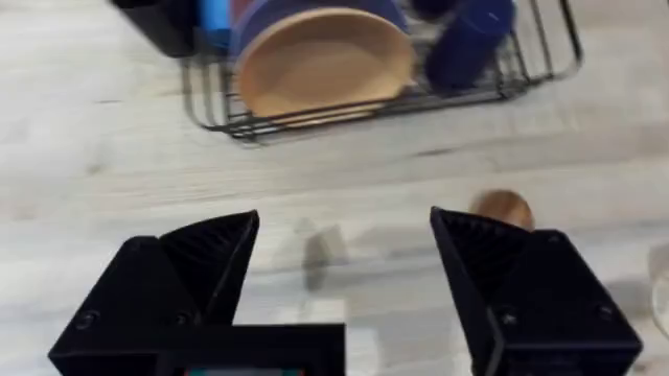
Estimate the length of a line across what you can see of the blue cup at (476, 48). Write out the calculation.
Actual size ≈ 5.5 cm
Opposite edges: (448, 28), (492, 59)
Apparent size = √((492 − 448)² + (59 − 28)²) = 54 px
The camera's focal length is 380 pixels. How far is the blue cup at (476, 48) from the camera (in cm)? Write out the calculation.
Depth = focal length × actual size / apparent size = 380 × 5.5 / 54 = 38.7 cm
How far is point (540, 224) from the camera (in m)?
0.449
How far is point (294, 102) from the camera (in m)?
0.432
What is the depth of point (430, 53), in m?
0.444
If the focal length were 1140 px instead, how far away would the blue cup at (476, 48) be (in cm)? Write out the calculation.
Depth = focal length × actual size / apparent size = 1140 × 5.5 / 54 = 116.1 cm
